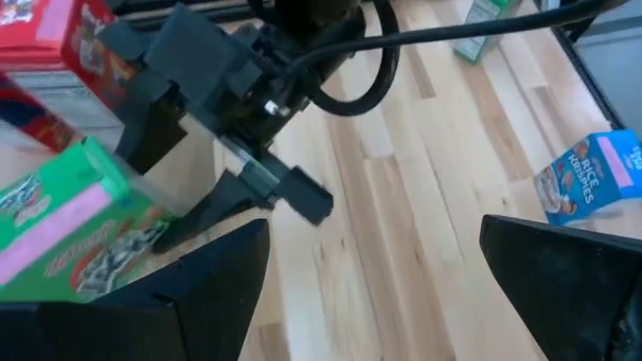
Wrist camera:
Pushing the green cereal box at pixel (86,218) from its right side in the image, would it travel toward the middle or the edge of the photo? the edge
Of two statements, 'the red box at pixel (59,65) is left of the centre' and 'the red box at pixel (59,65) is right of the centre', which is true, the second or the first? the first
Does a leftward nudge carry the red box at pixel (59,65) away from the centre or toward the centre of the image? away from the centre
